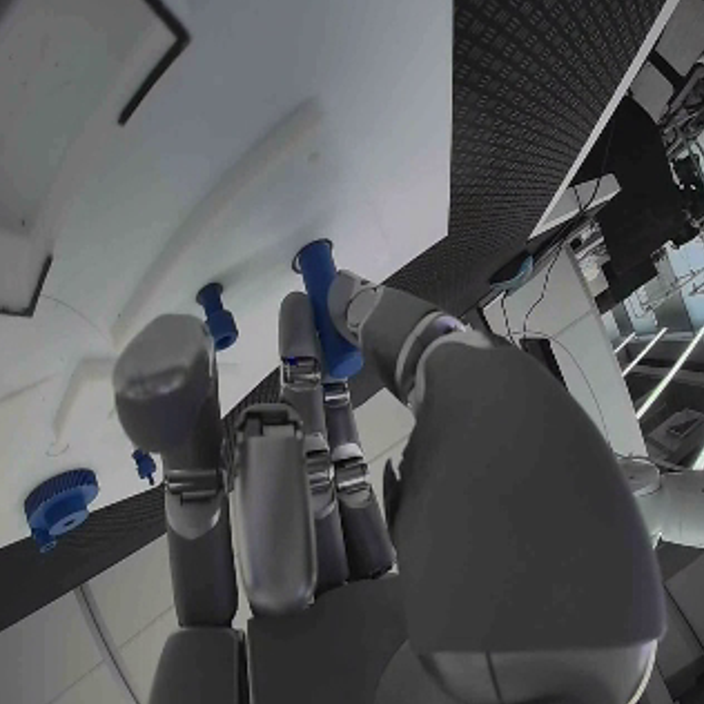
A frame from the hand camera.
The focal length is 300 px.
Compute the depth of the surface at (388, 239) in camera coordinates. It's about 19.0 cm away.
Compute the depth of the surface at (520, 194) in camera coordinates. It's about 25.0 cm away.
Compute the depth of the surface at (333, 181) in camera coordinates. It's about 12.1 cm away.
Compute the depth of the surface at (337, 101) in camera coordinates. It's about 9.0 cm away.
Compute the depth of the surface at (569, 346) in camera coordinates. It's about 116.1 cm away.
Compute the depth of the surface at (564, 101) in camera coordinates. It's about 14.0 cm away.
